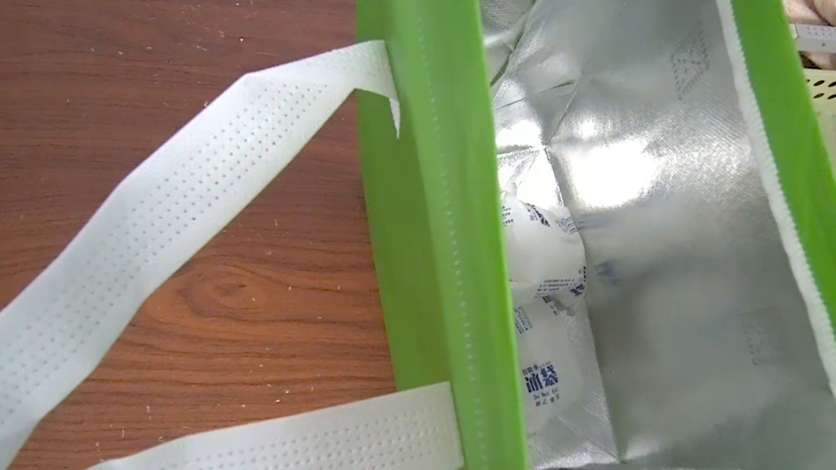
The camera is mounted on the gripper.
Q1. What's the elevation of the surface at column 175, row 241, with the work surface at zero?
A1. Its height is 24.7 centimetres.

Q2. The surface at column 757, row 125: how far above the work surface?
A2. Its height is 22.5 centimetres.

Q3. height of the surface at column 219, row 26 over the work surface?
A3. Its height is 0.0 centimetres.

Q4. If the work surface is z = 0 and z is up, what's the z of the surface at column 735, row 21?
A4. It's 23.0 centimetres up.

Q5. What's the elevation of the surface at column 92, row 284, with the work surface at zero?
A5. Its height is 24.9 centimetres.

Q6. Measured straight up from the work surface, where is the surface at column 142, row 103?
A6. Its height is 0.0 centimetres.

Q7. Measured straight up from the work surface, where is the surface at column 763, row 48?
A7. Its height is 23.4 centimetres.

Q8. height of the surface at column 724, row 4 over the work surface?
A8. It's 22.9 centimetres up.

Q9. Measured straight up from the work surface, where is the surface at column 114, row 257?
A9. It's 24.9 centimetres up.

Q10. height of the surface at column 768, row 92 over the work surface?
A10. It's 23.1 centimetres up.

